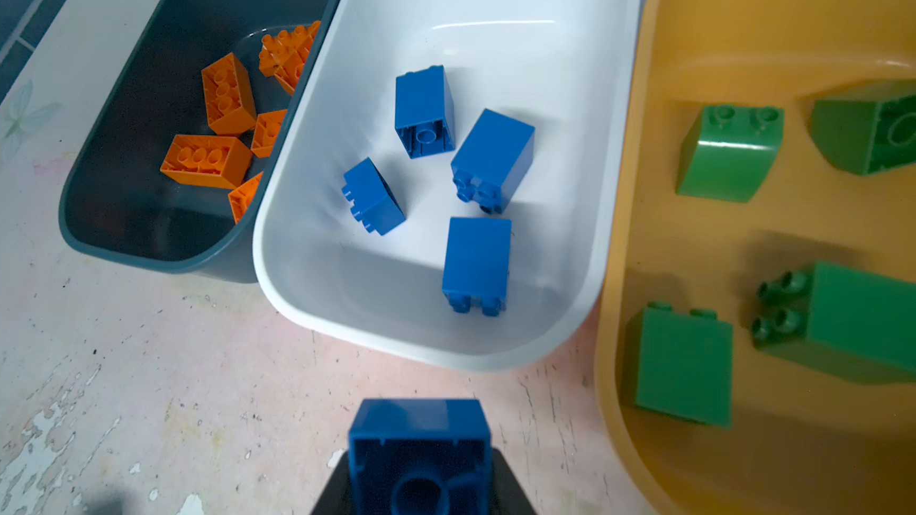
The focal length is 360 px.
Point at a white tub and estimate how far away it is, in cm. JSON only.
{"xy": [511, 7], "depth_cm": 24.8}
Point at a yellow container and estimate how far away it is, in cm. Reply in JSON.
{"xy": [780, 18], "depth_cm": 18.4}
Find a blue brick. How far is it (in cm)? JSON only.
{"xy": [490, 163], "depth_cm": 19.6}
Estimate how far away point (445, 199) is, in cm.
23.3
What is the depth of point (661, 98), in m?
0.212
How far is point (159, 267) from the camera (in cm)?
19.4
